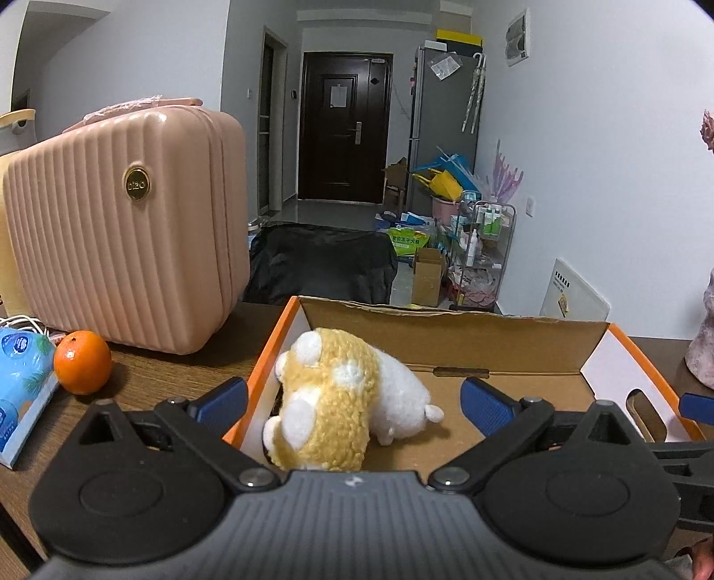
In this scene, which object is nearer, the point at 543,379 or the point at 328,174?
the point at 543,379

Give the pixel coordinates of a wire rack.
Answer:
[483, 249]

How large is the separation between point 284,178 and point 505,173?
2.75 meters

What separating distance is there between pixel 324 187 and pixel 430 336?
176.92 inches

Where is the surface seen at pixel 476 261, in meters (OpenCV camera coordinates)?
(0.704, -0.211, 1.845)

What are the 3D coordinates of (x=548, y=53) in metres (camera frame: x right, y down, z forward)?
(0.939, -1.193, 1.090)

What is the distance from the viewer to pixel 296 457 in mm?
154

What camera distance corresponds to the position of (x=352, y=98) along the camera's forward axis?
151.72 inches

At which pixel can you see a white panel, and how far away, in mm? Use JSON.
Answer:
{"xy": [575, 294], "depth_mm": 1031}

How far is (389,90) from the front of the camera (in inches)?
147.76

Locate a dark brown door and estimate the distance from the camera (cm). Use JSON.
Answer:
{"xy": [343, 133], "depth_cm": 409.0}

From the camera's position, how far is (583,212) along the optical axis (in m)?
1.01

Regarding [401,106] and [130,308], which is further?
[401,106]

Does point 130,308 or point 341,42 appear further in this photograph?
point 341,42

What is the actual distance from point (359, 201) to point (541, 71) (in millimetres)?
3445

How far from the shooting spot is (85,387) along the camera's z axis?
0.22 meters

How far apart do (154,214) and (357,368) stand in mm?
192

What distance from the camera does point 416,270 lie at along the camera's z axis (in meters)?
1.94

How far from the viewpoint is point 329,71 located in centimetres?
368.1

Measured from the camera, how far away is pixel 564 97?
1.04 m
